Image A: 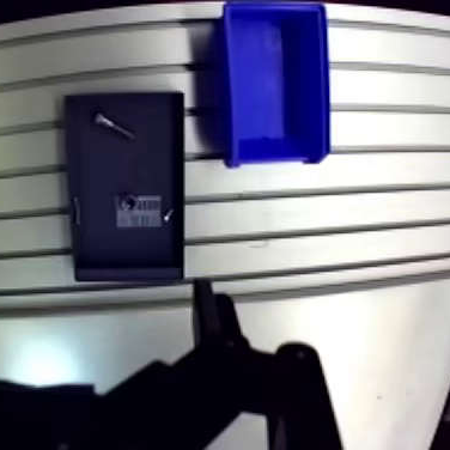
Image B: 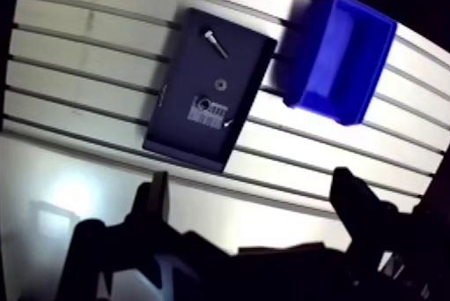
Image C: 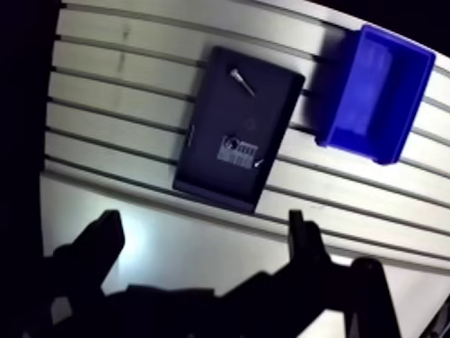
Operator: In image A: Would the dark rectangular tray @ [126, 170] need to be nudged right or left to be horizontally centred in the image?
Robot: right
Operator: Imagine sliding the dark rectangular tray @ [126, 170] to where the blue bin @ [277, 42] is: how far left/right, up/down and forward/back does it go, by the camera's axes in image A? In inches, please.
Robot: right by 6.6, then up by 5.6, then back by 1.6
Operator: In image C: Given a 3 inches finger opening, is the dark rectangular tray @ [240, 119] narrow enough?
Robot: no
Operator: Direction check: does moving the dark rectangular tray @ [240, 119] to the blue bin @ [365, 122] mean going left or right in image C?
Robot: right
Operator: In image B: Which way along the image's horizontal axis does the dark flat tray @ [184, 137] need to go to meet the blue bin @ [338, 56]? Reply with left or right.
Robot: right
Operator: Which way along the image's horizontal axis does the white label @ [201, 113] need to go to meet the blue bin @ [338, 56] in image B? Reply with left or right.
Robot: right
